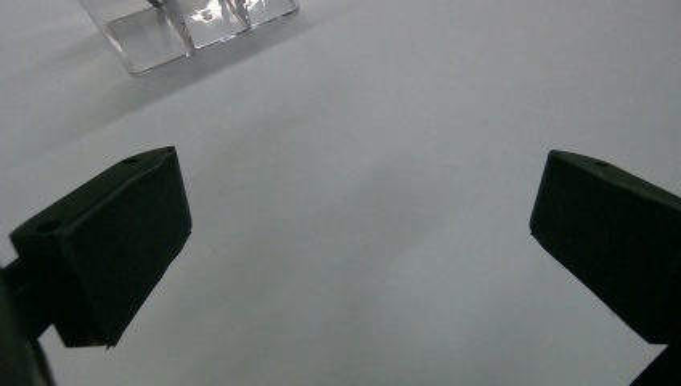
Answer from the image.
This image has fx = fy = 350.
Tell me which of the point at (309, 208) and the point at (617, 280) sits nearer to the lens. the point at (617, 280)
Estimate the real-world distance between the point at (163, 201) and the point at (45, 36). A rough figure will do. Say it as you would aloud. twenty-five centimetres
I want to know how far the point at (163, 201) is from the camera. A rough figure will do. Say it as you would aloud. eight centimetres
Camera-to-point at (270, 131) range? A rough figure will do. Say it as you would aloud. twenty-one centimetres
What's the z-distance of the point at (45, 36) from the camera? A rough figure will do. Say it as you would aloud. twenty-three centimetres
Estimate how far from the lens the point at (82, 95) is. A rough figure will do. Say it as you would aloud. twenty-two centimetres
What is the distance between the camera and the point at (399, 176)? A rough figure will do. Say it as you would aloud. twenty centimetres
